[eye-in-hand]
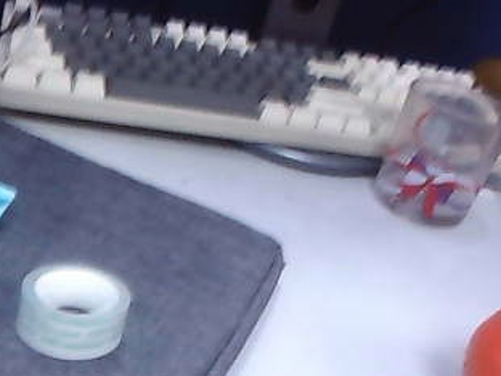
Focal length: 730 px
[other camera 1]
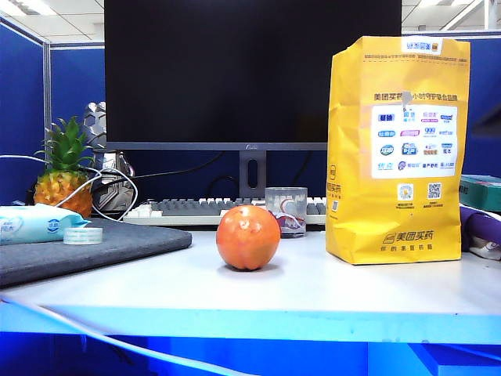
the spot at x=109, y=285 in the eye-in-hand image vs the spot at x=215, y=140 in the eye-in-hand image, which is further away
spot at x=215, y=140 in the eye-in-hand image
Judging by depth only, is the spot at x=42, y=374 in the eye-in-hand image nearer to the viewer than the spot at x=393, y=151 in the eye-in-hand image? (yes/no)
Yes.
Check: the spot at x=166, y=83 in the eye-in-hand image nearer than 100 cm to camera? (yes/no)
Yes.
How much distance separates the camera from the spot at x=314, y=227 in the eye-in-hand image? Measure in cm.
50.6
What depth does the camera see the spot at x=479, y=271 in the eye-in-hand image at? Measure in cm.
51.3
